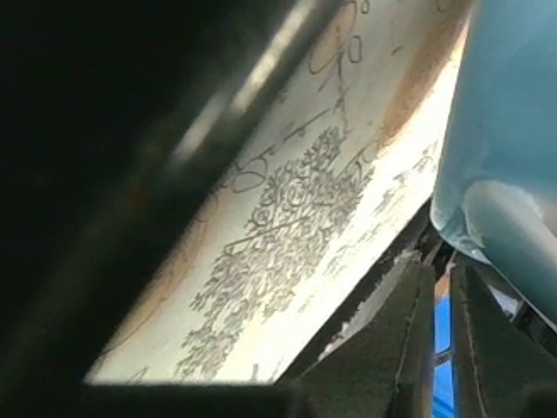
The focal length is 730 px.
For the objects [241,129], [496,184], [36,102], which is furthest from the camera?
[496,184]

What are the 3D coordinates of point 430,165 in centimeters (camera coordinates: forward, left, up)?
(28.7, -6.1, 1.7)

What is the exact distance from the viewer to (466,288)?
11.9 cm

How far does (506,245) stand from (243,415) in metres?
0.091

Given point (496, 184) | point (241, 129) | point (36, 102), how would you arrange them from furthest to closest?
point (496, 184) > point (241, 129) > point (36, 102)

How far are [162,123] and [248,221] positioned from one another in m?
0.045

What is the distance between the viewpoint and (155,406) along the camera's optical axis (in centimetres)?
3.6

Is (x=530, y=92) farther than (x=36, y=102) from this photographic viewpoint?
Yes

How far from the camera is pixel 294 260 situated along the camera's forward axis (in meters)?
0.170

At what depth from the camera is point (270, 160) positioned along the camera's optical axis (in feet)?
0.385

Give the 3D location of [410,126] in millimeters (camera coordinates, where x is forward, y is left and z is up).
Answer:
(202, -37, 23)

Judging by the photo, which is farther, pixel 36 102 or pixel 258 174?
pixel 258 174

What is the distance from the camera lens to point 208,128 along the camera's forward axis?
0.092 meters

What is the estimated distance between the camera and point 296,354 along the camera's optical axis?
242 millimetres

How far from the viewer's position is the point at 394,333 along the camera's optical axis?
0.331ft

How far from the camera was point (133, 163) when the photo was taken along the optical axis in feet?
0.267

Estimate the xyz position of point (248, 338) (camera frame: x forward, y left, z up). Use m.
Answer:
(0.172, 0.006, -0.029)

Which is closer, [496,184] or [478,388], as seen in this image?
[478,388]

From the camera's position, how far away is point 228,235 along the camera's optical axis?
0.392 ft

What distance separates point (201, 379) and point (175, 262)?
0.056 m

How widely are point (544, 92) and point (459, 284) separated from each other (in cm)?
3.6

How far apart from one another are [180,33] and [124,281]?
35 millimetres
